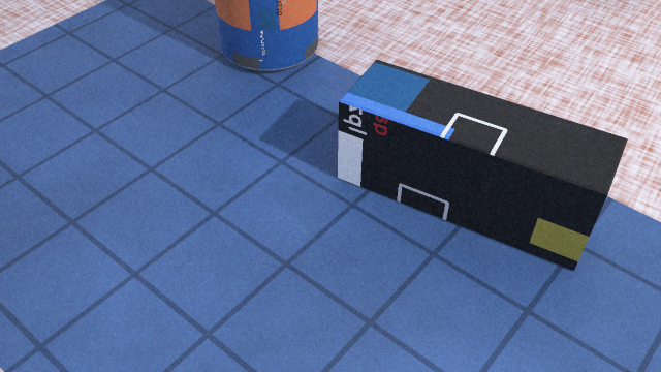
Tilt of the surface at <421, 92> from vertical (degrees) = 90
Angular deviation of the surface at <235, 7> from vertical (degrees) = 0
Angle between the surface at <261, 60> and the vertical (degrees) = 0
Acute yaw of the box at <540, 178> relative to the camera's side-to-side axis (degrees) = 29
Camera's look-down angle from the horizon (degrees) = 45
